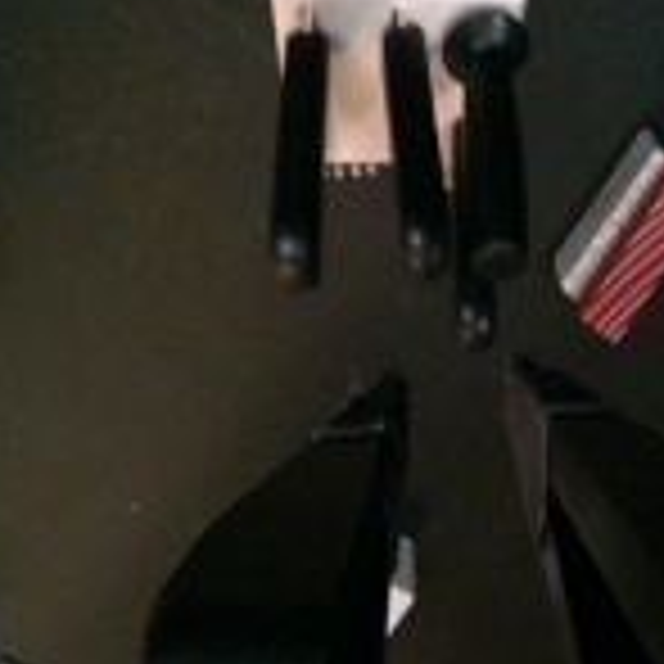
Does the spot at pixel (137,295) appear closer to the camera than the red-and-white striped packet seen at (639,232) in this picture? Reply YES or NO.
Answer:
NO
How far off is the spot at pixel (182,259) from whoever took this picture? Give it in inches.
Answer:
About 14.6 inches.
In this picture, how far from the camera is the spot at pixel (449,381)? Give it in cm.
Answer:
That's 39.4 centimeters.
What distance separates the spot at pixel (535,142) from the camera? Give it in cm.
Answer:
Estimated at 33.3 centimeters.
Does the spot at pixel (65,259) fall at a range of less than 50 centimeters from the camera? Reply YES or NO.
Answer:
YES
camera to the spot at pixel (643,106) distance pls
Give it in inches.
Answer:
About 12.6 inches.
